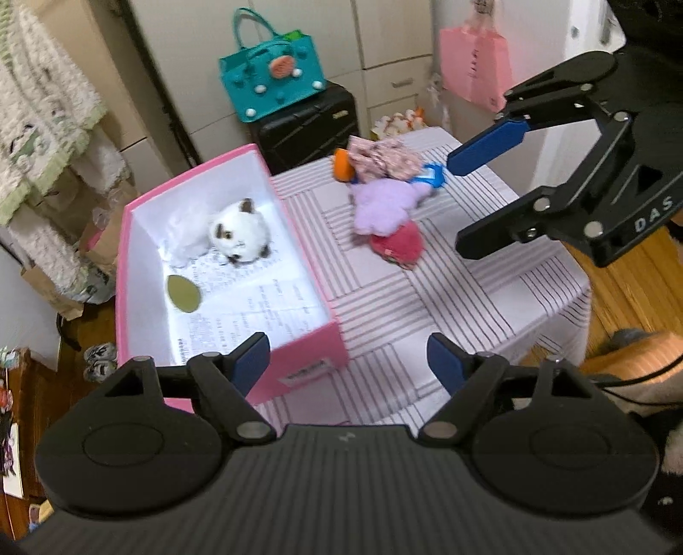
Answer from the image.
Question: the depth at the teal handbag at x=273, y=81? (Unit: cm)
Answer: 82.1 centimetres

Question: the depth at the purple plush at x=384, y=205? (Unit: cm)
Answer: 36.1 centimetres

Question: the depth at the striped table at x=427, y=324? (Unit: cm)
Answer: 33.6 centimetres

